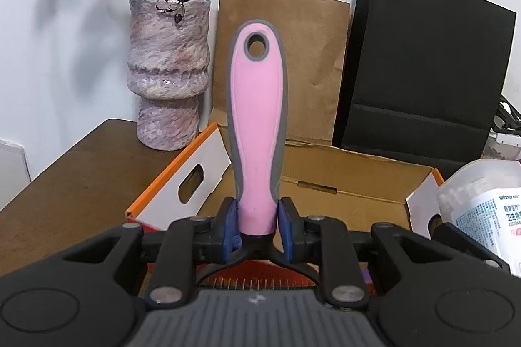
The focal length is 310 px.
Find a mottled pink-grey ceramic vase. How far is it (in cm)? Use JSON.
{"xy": [168, 57], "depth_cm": 40.8}
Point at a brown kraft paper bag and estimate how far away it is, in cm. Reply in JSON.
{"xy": [312, 26], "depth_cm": 42.9}
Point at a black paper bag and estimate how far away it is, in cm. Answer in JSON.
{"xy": [427, 53], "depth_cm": 37.8}
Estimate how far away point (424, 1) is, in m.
0.355
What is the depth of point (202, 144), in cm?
38.6
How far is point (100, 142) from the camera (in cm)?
47.5
